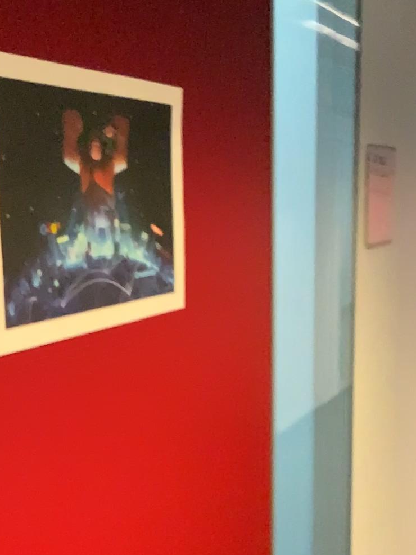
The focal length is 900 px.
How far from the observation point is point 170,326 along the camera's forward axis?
119 cm

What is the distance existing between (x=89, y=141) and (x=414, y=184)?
1.62 meters

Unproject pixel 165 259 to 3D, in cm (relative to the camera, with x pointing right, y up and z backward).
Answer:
(-5, 2, -116)

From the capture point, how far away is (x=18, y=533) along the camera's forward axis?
0.92 meters

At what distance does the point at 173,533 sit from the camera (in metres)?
1.22

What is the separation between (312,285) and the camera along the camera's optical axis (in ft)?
6.34

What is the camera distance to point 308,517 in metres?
1.97

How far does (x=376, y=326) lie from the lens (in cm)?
198

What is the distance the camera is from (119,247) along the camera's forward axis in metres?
1.07

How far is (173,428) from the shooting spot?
3.96 ft

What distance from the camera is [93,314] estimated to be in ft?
3.36

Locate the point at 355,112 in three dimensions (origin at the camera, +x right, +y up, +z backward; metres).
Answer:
(0.31, 0.34, -1.90)

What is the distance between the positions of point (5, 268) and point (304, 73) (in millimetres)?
1136

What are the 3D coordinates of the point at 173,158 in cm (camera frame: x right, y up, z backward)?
(-4, 15, -115)
